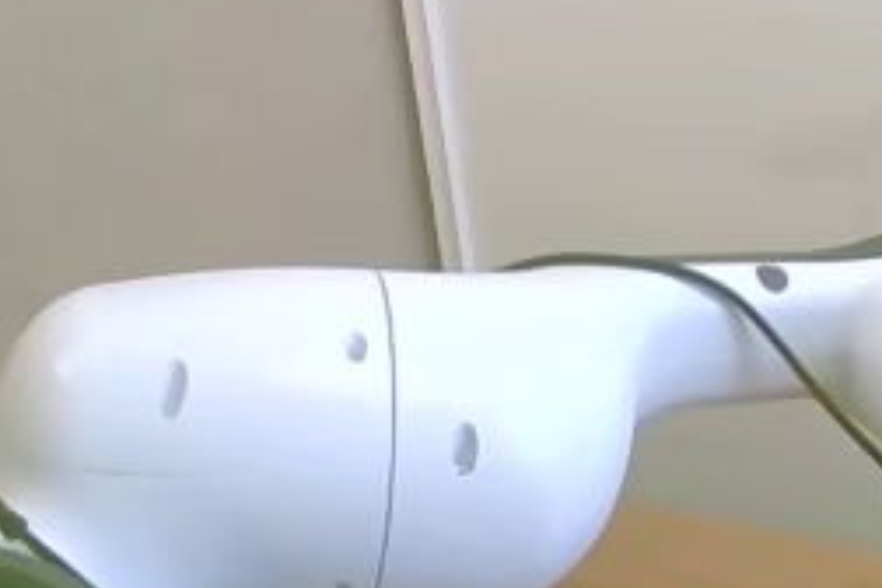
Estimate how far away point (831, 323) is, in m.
0.56
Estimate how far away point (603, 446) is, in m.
0.41
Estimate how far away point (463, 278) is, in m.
0.43
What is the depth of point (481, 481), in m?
0.39
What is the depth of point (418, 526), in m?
0.39
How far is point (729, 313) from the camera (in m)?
0.53
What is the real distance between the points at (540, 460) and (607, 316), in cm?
6.5
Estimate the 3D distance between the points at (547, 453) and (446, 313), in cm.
5.0
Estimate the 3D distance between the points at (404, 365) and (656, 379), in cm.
14.4
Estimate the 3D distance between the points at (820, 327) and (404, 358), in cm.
21.5
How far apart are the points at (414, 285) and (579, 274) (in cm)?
8.3
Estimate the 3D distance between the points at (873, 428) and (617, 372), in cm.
18.0
